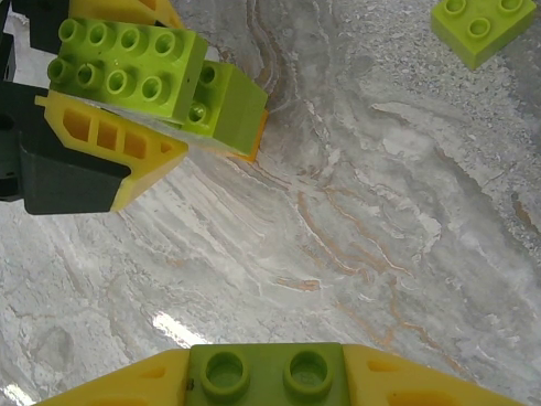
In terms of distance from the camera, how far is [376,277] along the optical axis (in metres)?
0.218

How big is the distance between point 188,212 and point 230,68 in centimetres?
11.7

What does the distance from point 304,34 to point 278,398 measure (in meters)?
0.219

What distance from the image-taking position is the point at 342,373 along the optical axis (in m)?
0.078

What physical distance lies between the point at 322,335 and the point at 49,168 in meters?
0.154

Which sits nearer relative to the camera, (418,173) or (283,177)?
(418,173)

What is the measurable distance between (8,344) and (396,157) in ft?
0.978

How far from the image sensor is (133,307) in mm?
270

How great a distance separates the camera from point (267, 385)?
7.6cm

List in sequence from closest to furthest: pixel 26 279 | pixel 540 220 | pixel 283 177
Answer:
pixel 540 220 → pixel 283 177 → pixel 26 279

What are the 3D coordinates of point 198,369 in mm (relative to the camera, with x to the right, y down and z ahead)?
(-13, 30, 78)

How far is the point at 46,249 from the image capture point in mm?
303

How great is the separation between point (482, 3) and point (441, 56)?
0.030 metres

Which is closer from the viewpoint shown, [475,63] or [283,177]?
[475,63]

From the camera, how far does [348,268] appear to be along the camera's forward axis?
22.4 cm

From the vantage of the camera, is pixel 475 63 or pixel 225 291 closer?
pixel 475 63

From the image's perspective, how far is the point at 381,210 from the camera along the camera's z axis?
0.725ft

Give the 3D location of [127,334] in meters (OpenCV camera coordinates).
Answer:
(-0.091, 0.083, 0.269)

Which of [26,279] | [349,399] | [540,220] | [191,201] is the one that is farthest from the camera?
[26,279]

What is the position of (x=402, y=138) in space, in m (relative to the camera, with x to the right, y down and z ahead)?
(0.068, -0.033, 0.222)

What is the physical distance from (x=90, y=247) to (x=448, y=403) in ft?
0.879

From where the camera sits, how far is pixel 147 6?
194 mm

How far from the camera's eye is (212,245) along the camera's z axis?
0.255 metres
